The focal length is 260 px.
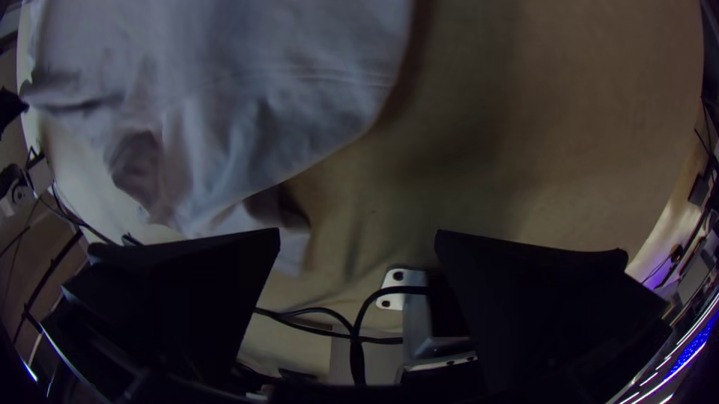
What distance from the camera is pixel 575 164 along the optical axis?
0.384 feet

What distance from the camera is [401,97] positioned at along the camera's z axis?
113 millimetres

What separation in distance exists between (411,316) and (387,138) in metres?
0.12

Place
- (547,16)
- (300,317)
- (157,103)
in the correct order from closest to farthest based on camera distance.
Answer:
(547,16), (157,103), (300,317)

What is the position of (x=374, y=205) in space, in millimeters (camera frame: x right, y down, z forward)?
(9, 19, 144)

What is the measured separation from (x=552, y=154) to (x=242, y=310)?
168mm

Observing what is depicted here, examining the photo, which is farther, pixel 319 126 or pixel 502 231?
pixel 502 231

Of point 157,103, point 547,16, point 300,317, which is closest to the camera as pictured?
point 547,16

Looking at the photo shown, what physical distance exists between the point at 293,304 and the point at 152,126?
0.618 ft

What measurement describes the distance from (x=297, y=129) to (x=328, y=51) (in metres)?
0.04

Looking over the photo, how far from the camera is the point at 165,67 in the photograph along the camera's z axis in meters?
0.11

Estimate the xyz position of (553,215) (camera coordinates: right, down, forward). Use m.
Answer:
(0.133, 0.030, 0.136)

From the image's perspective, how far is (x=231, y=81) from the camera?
112mm

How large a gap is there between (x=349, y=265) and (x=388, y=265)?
1.06 inches

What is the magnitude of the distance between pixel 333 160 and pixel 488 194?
8.9cm

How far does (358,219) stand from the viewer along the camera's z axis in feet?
0.49

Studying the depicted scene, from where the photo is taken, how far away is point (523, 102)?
106 millimetres

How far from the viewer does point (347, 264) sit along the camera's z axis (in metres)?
0.17

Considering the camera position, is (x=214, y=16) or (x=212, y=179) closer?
(x=214, y=16)

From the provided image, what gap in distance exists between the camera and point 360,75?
104 mm

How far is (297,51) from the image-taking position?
4.04 inches

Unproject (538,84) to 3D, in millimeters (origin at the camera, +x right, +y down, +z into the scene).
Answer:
(90, -43, 101)

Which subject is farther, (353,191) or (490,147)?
(353,191)
